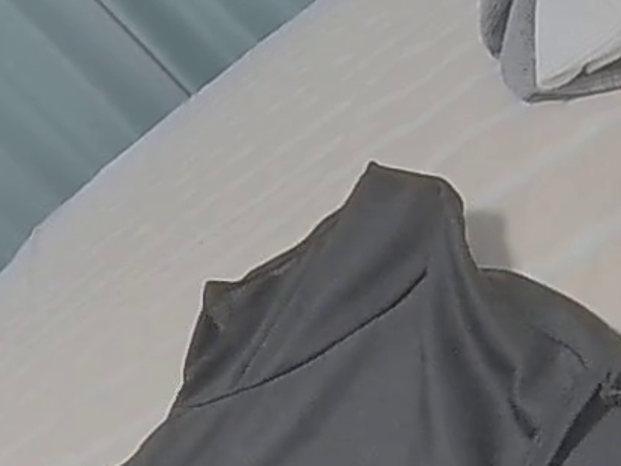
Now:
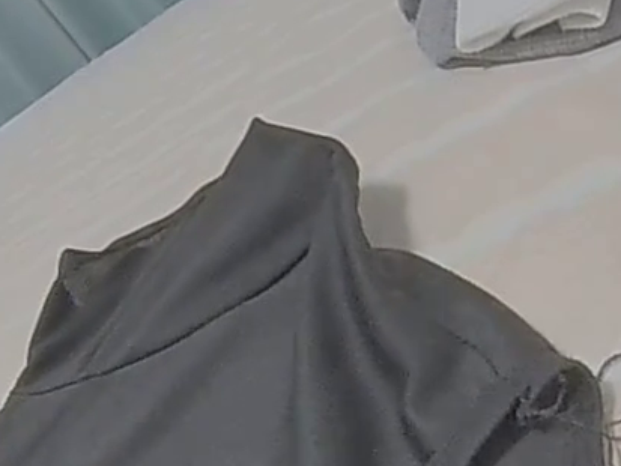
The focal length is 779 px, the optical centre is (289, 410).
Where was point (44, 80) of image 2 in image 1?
[144, 117]
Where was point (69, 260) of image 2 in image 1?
[212, 291]
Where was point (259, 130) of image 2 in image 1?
[374, 171]
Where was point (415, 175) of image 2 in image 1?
[511, 202]
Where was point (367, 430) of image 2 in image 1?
[485, 416]
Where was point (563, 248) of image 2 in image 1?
out of view
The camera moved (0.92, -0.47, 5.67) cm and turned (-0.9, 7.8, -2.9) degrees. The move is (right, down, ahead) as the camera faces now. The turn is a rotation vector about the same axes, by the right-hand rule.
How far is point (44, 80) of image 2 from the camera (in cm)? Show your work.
Same point in image 1: (144, 117)
Lens distortion: too large to triangulate
Depth ≈ 162.6 cm
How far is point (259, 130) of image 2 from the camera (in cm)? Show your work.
Same point in image 1: (374, 171)
Lens distortion: too large to triangulate
Depth ≈ 29.9 cm
